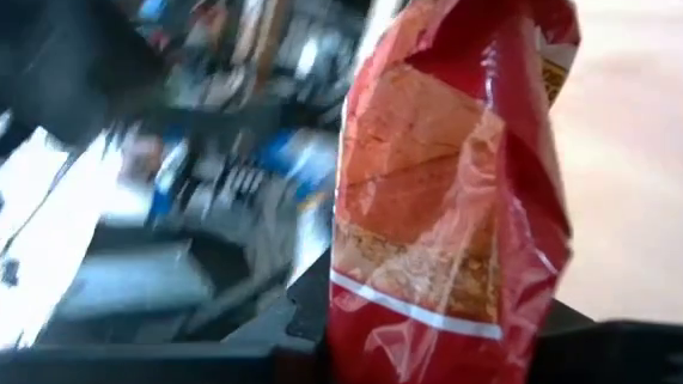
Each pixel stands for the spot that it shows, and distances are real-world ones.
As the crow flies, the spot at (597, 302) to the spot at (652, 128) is 4 in.
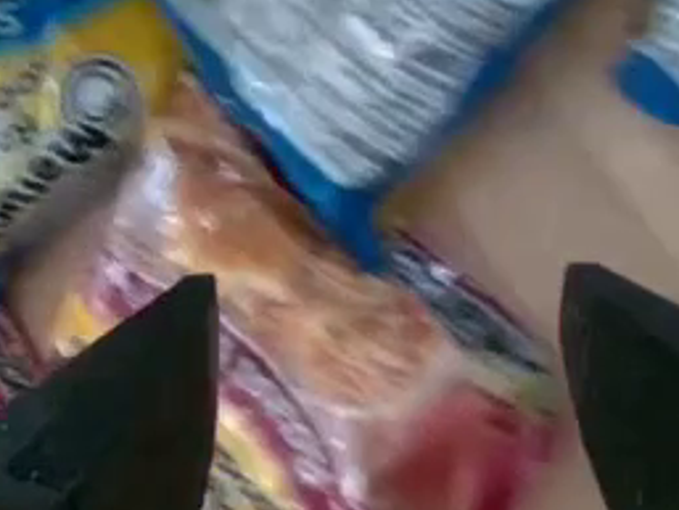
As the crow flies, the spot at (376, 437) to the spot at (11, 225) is 5 in.
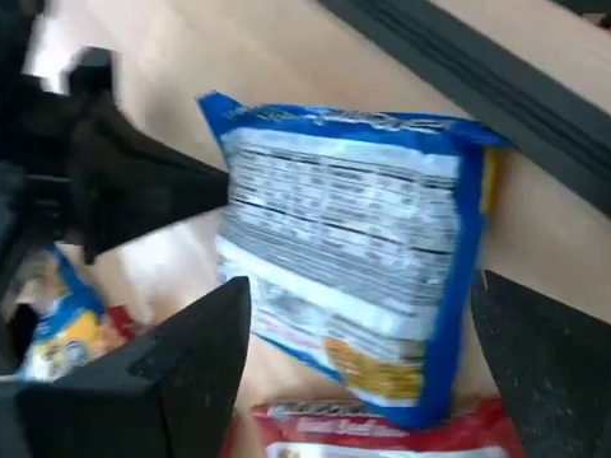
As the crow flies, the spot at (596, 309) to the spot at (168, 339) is 5 in.
